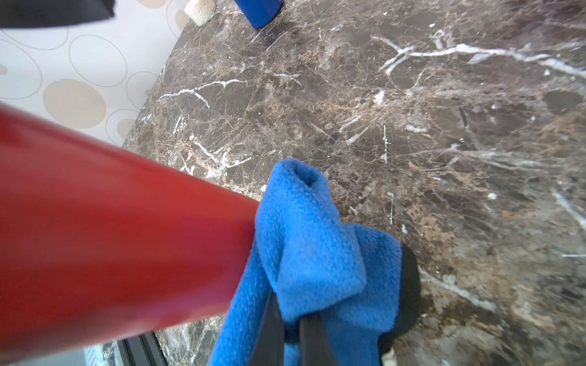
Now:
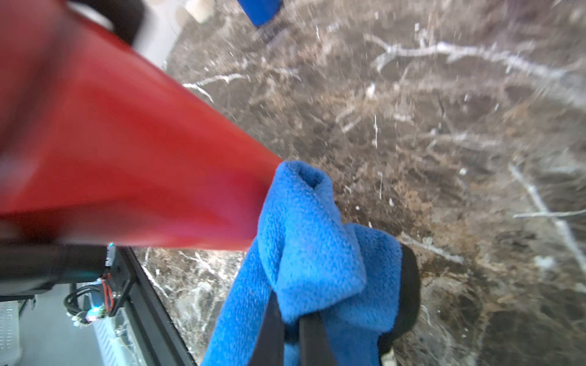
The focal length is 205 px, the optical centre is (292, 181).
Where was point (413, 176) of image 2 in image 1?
[430, 199]
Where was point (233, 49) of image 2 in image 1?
[231, 53]
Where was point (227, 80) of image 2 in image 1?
[224, 85]
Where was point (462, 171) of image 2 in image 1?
[492, 196]
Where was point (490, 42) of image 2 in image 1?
[522, 43]
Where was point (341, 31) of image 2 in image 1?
[346, 32]
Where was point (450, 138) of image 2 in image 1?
[475, 154]
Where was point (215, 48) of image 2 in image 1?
[214, 51]
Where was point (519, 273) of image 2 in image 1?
[571, 331]
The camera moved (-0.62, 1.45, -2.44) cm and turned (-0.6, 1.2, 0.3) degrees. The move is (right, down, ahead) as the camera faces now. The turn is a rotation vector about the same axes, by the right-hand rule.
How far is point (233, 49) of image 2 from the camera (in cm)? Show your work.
Match in image 1: (231, 53)
Lens distortion: small, but non-square pixels can throw off triangulation
Depth: about 39.2 cm
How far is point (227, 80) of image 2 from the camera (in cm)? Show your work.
Match in image 1: (224, 85)
Lens distortion: small, but non-square pixels can throw off triangulation
Depth: about 37.1 cm
